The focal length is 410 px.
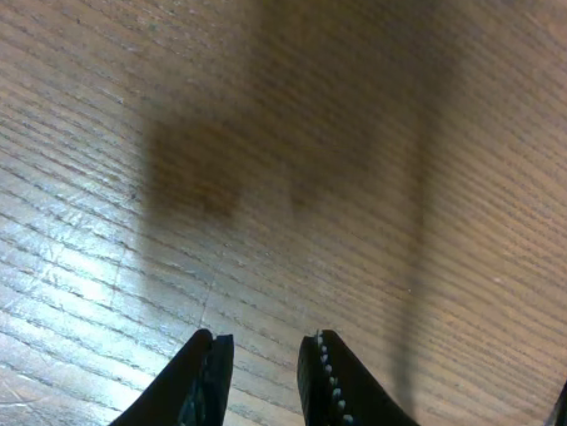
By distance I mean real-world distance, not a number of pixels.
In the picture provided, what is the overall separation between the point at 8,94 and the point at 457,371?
18.2 cm

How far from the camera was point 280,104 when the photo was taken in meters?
0.126

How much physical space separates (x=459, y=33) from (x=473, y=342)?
11.4 centimetres

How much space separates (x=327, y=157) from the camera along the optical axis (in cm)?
13.3

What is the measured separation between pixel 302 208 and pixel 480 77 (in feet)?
0.247

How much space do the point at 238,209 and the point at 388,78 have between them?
0.064 m

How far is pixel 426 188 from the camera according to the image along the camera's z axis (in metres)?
0.143

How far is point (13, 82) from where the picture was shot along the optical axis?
0.109 m

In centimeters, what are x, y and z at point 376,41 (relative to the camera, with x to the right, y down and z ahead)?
(2.9, -5.4, 12.9)

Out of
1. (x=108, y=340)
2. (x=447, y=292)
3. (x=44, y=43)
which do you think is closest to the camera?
(x=44, y=43)

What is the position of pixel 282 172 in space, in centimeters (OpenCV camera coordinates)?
(-0.1, -1.3, 13.1)

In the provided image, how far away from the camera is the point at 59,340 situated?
12.5 centimetres

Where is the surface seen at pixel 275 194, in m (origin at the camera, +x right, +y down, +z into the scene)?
(-0.003, -0.006, 0.132)

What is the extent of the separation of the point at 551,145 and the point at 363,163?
0.073m

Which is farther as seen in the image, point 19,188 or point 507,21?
point 507,21

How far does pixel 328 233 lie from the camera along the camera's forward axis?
138 millimetres

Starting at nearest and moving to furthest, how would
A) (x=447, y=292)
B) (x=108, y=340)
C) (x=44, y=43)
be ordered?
(x=44, y=43) < (x=108, y=340) < (x=447, y=292)

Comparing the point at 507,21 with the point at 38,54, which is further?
the point at 507,21

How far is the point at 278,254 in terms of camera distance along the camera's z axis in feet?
0.446

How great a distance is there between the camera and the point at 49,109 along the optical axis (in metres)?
0.112

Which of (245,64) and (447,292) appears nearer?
(245,64)

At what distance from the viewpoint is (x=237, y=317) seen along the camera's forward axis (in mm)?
137

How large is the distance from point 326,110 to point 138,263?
0.251 feet
